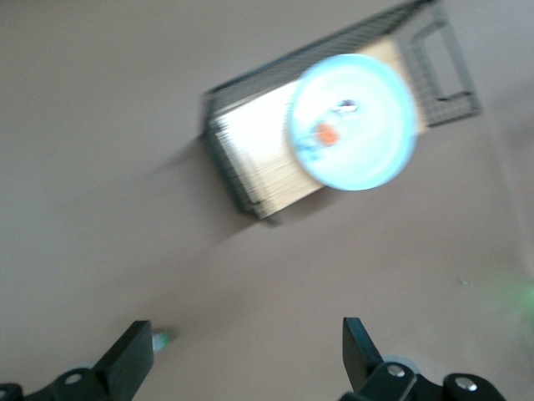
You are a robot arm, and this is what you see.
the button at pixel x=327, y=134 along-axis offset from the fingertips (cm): 28.1
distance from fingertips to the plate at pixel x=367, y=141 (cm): 35.6
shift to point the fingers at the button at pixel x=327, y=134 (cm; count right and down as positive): 8.7, -13.2
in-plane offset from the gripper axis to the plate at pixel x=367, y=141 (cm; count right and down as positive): 14.7, -12.4
